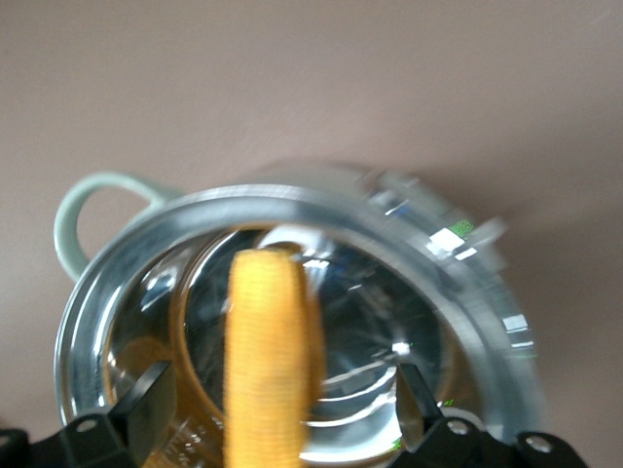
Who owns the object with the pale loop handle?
I can't tell who owns it from the photo.
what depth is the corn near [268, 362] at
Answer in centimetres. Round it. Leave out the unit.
17
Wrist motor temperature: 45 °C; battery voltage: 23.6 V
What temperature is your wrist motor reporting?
It reports 45 °C.
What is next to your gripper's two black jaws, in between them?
A yellow piece of corn is between the jaws, in front of a shiny round metal container.
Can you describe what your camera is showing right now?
A slightly blurry view shows a yellow corn cob in front of a shiny round metal container, with a pale loop handle at the left, a plain beige-brown background, and black gripper jaws at the bottom.
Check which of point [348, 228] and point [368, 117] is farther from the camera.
point [368, 117]
